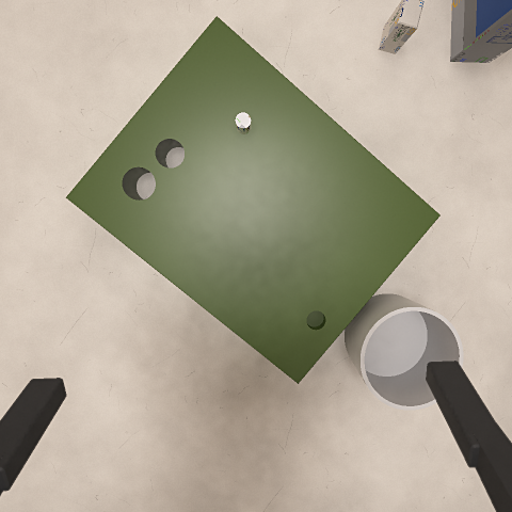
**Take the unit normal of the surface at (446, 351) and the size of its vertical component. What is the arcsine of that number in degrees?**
1

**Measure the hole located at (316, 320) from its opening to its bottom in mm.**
9

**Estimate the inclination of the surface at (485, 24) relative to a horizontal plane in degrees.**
90

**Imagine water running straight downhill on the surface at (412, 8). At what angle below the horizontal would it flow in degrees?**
0

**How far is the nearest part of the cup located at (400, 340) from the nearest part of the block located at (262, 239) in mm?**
7

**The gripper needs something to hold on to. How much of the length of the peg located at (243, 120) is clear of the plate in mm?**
23

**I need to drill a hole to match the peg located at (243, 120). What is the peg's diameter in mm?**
10

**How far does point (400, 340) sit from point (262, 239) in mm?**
141

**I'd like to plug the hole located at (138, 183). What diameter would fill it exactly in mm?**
22

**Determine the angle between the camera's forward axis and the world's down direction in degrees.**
5

